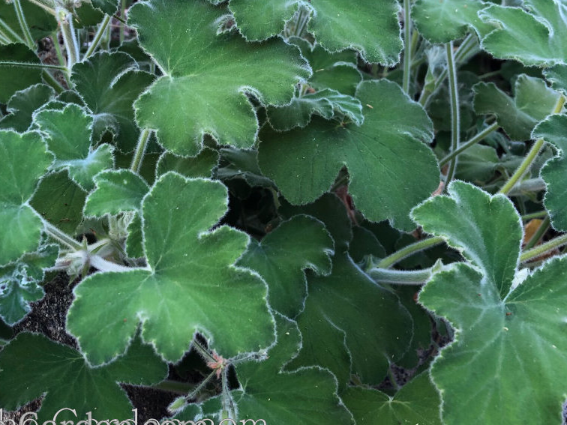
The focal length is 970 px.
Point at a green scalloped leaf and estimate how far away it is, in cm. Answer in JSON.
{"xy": [175, 284], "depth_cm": 37.4}
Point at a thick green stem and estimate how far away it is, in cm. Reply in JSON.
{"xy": [453, 113], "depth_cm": 56.2}
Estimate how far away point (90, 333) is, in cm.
36.4
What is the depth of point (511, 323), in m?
0.382
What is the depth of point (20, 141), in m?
0.399
